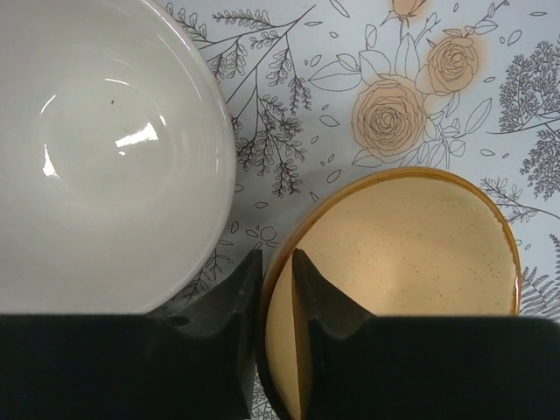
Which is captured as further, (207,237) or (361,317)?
(207,237)

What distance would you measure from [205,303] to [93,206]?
0.106m

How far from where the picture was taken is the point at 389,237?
0.154 m

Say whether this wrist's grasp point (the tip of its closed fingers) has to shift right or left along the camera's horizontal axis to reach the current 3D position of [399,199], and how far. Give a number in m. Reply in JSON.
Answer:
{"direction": "right", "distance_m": 0.052}

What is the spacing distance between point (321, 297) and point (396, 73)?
0.127 m

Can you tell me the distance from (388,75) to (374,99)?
0.013m

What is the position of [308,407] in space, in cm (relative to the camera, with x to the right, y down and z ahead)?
(0.6, 4.4, 7.7)

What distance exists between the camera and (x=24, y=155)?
0.151 m

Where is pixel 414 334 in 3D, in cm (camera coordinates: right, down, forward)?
(1.3, 1.2, 3.3)

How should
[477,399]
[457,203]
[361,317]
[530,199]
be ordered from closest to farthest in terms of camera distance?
[477,399], [361,317], [457,203], [530,199]

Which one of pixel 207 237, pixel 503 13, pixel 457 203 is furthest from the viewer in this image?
pixel 503 13

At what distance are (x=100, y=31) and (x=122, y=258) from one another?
0.287ft

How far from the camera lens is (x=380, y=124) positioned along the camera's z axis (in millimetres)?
172

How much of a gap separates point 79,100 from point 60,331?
149 mm

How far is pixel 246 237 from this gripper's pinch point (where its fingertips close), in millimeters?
35

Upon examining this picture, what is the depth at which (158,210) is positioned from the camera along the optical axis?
157mm

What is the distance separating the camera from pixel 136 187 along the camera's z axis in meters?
0.162

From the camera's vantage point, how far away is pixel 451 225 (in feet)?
0.491

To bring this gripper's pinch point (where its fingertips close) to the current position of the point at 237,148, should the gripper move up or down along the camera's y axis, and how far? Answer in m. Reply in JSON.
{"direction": "up", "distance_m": 0.051}

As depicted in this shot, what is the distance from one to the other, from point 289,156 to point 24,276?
0.120 meters

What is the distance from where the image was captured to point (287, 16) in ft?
0.508

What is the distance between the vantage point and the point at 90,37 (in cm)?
13.1

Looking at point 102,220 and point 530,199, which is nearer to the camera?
point 102,220

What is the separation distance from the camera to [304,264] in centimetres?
12.0

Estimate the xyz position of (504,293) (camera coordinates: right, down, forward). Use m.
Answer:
(0.101, 0.036, 0.154)

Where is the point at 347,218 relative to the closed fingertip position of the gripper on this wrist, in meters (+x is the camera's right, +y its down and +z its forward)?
(0.031, -0.017, 0.000)
